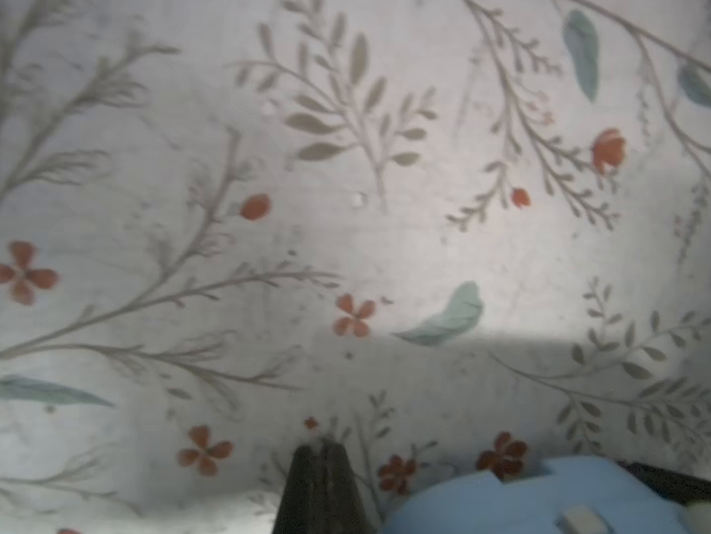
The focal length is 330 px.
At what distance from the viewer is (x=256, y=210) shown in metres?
0.081

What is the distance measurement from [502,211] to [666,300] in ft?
0.216

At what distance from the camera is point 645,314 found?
11.8 centimetres

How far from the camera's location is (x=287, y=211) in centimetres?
8.3

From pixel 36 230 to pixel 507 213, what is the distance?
120mm

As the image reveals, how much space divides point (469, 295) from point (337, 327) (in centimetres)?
3.9

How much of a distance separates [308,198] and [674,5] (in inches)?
4.54

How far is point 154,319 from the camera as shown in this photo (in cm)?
7.7

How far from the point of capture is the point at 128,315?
0.075 metres

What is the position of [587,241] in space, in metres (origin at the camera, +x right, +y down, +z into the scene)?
(0.068, -0.007, 0.109)

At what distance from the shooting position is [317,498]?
74 millimetres

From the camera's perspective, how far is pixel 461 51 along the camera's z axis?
0.091 meters

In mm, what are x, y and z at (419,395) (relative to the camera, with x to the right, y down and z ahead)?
(18, 35, 99)

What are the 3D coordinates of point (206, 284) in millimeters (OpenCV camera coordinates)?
(-38, 4, 79)

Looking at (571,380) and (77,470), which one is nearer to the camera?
(77,470)

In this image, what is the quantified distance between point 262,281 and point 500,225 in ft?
0.223

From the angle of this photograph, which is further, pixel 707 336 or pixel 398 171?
pixel 707 336

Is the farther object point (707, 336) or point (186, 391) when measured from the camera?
point (707, 336)

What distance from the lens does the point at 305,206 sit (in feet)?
0.275

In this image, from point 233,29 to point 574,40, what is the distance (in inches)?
3.57

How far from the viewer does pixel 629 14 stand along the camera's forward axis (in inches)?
4.05
